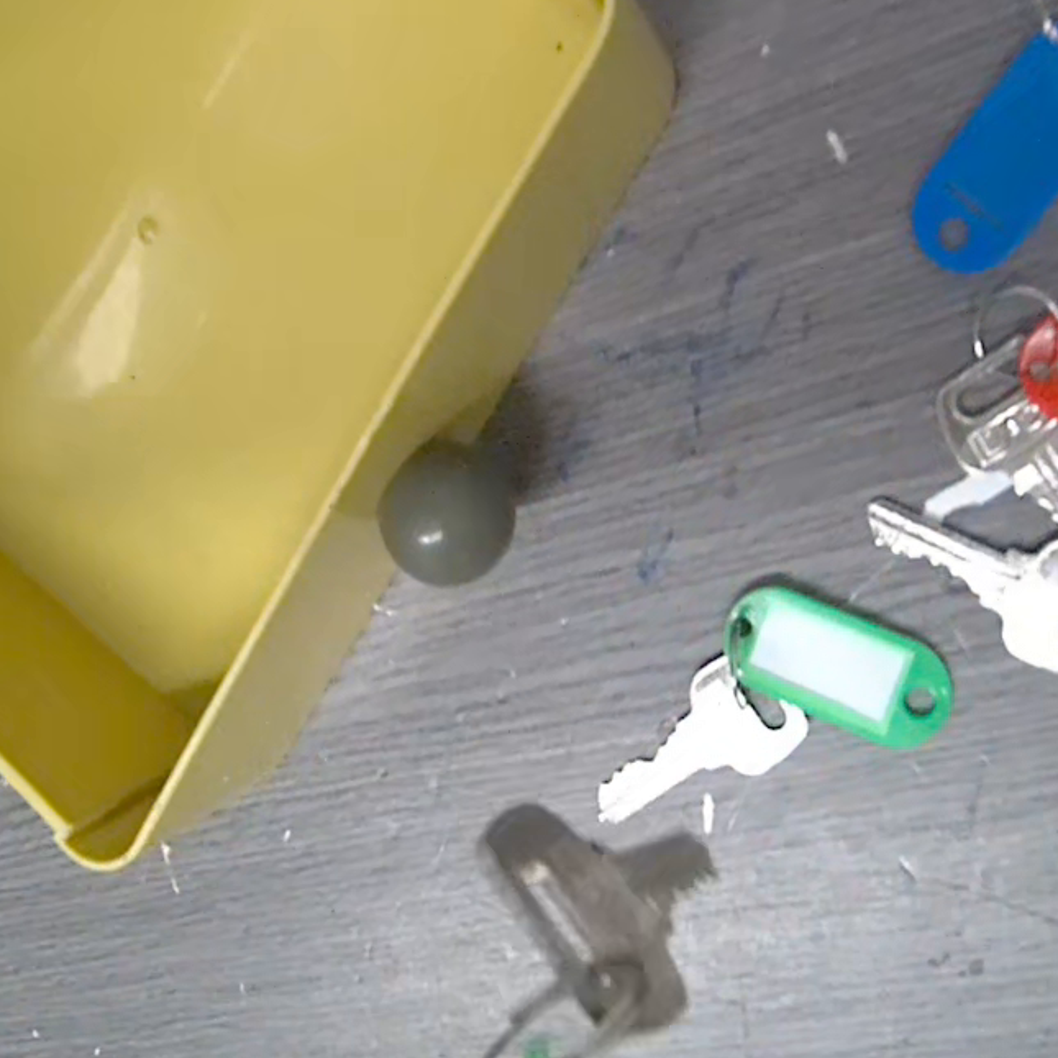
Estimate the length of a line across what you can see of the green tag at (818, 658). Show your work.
True span ≈ 4.9 cm
Edge pixels: (729, 621), (948, 713)
Span in the image = √((948 - 729)² + (713 - 621)²) = 238 px
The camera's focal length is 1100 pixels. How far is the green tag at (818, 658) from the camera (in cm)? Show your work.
Depth = focal length · true span / span in the image = 1100 · 4.9 / 238 = 22.6 cm
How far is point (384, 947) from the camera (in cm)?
28.3
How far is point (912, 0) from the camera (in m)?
0.218
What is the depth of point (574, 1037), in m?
0.267
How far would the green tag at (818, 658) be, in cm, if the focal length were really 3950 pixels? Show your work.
Depth = focal length · true span / span in the image = 3950 · 4.9 / 238 = 81.3 cm
